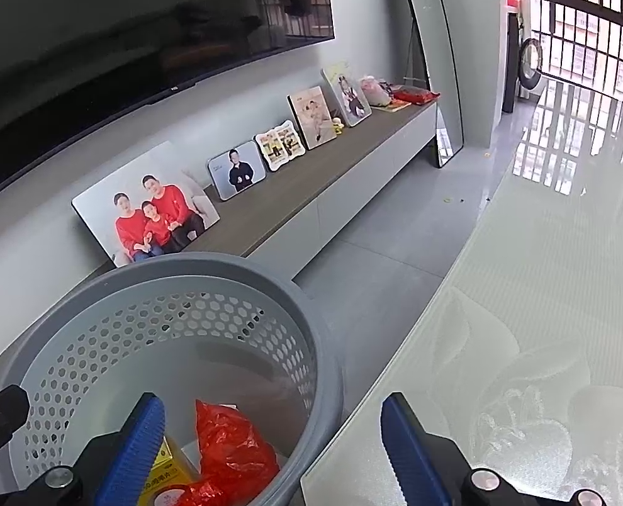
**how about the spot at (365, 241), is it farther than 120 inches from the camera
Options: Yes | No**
No

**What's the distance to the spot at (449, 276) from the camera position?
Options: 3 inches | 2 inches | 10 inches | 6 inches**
10 inches

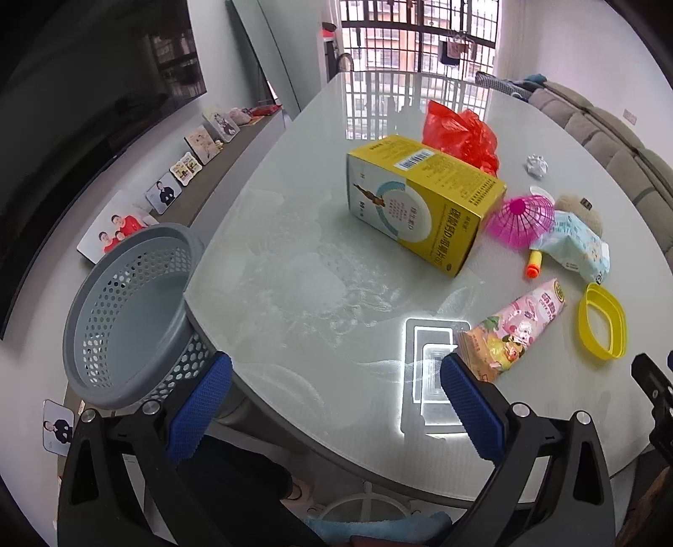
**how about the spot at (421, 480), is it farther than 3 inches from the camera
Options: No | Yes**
Yes

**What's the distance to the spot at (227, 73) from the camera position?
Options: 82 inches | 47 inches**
47 inches

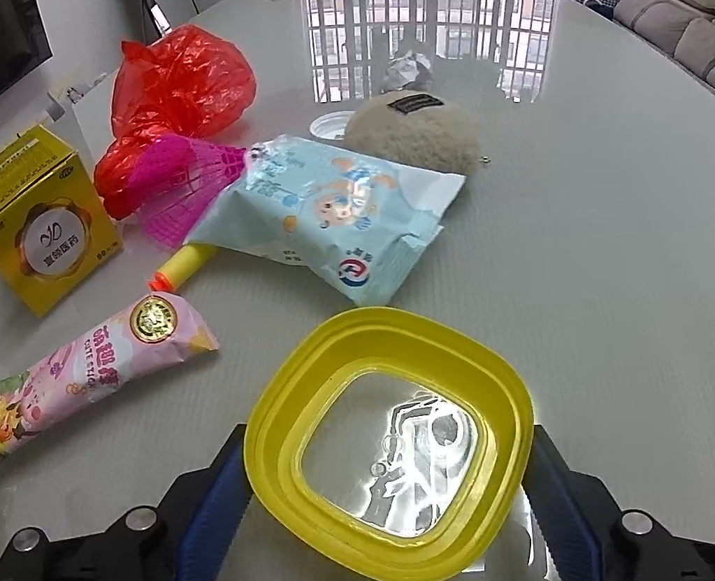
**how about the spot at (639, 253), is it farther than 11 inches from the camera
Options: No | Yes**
No

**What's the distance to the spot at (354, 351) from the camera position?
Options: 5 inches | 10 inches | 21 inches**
5 inches

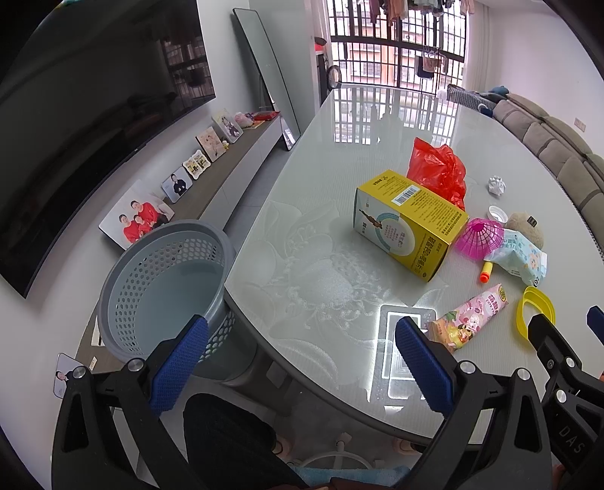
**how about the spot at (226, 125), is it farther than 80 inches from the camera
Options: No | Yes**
No

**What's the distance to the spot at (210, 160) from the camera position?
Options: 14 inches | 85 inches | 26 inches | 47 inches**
47 inches

